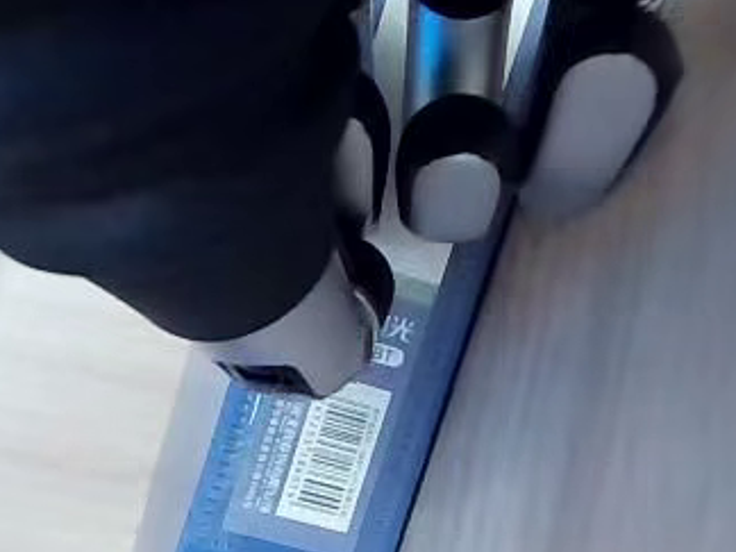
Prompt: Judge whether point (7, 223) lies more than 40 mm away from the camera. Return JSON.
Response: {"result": true}

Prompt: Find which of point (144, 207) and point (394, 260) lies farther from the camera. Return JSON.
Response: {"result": "point (394, 260)"}

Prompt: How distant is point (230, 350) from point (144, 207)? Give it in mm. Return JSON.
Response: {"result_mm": 32}

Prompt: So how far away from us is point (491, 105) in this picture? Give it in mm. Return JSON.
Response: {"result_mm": 114}

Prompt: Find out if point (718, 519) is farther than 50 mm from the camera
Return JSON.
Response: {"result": true}

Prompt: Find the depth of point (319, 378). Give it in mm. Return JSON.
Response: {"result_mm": 105}

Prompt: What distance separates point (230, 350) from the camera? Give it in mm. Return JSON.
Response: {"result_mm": 92}

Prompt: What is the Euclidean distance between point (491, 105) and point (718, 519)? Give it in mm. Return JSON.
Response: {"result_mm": 70}

